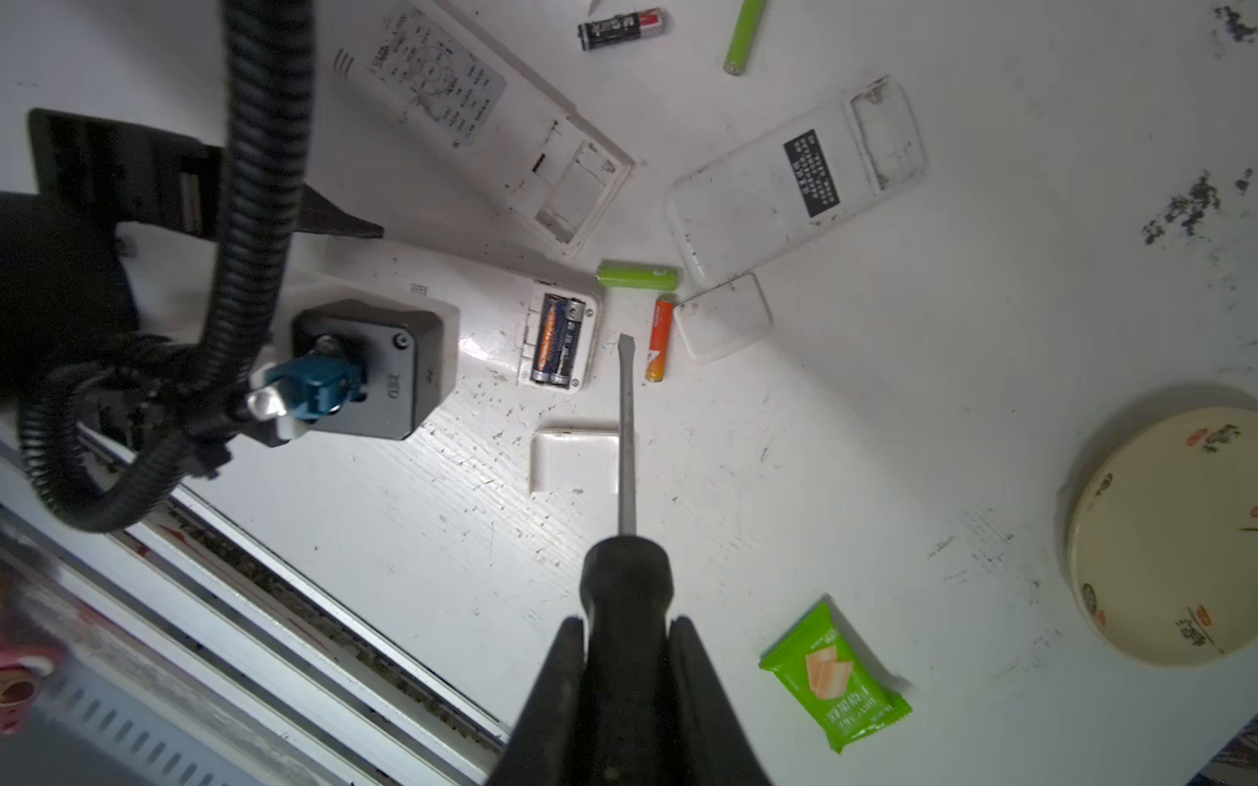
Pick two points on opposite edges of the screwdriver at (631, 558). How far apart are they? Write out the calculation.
Real size ≈ 1.7 cm
Edge pixels: (586, 558), (667, 558)
Size in pixels = 667 - 586 = 81 px
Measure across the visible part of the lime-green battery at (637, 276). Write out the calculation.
Real size ≈ 4.4 cm
Edge pixels: (596, 274), (677, 279)
Size in pixels = sqrt((677 - 596)^2 + (279 - 274)^2) = 81 px
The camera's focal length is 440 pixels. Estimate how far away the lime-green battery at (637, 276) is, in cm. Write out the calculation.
Depth = focal length * real size / size in pixels = 440 * 4.4 / 81 = 23.9 cm
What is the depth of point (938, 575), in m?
0.275
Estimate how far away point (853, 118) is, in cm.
22.5
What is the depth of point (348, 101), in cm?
22.8
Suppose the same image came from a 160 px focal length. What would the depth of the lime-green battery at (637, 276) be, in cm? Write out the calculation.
Depth = focal length * real size / size in pixels = 160 * 4.4 / 81 = 8.7 cm
